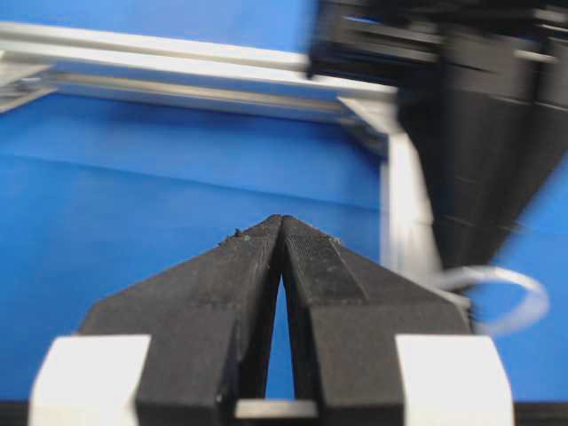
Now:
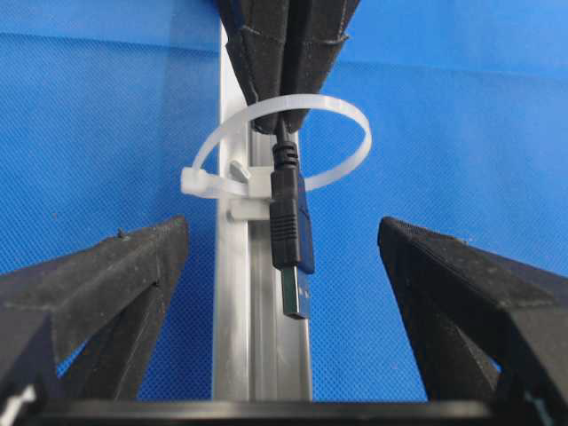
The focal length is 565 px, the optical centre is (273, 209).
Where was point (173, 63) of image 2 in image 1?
[345, 217]
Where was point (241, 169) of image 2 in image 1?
hidden
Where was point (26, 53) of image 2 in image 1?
[229, 202]
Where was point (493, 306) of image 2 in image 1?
on the gripper
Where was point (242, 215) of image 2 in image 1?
hidden
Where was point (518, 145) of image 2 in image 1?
out of view
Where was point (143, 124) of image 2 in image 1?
hidden
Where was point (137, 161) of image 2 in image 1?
hidden
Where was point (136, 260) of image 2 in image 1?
on the gripper
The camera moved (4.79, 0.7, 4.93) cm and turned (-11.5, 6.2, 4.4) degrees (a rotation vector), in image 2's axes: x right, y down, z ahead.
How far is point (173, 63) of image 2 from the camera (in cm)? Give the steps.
In image 1: (345, 217)
Lens distortion: small
Corrected for the turn = (345, 217) rotated by (11.5, -6.2, -4.4) degrees = (280, 99)
Parallax in x = 280 − 173 = 107 px
Pixels from centre = 280 − 273 = 7 px
Depth = (focal length × move right − pixels from centre × move ahead) / parallax = (565 × 4.79 − 7 × 4.93) / 107 = (2706.35 − 34.51) / 107 = 2671.84 / 107 = 25.0 cm
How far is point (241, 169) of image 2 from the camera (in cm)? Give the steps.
In image 1: hidden, so can't triangulate
Depth by eye ≈ 18.0 cm
